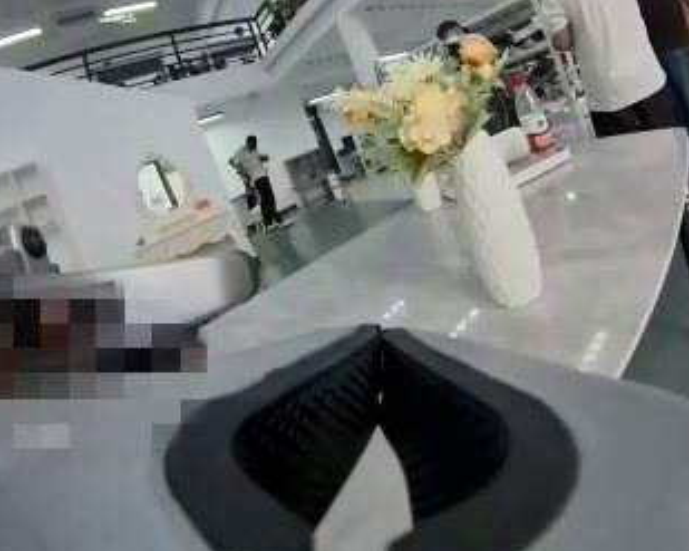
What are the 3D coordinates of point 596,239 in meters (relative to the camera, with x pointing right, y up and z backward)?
(0.356, 0.029, -0.413)

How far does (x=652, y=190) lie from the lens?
42.6 cm

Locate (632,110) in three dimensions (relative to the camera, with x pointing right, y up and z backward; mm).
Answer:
(1316, 652, -1091)

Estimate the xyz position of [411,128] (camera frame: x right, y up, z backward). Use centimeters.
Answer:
(6.5, 14.1, -30.1)

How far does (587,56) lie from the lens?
3.553 ft

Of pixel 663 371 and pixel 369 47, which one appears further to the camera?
pixel 369 47

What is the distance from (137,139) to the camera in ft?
10.374

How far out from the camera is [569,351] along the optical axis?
295mm

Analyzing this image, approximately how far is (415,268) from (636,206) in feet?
1.268

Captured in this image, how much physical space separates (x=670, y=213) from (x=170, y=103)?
424.2 centimetres

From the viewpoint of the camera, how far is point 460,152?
0.320 m

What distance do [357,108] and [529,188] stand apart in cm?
55.5

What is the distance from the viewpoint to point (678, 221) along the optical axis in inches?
13.27

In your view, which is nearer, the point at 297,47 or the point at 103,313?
the point at 103,313

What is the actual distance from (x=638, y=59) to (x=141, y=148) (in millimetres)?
4215

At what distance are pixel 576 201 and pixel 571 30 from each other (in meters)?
1.235

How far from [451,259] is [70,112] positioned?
4006 mm

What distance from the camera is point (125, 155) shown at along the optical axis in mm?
3125

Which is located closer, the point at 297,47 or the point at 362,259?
the point at 362,259

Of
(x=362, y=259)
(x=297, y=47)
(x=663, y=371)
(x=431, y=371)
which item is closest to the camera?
(x=431, y=371)

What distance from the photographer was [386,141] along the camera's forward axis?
33.2 centimetres

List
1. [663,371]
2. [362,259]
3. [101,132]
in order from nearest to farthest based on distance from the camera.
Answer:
1. [362,259]
2. [663,371]
3. [101,132]

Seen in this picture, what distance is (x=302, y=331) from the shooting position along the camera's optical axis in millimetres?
572
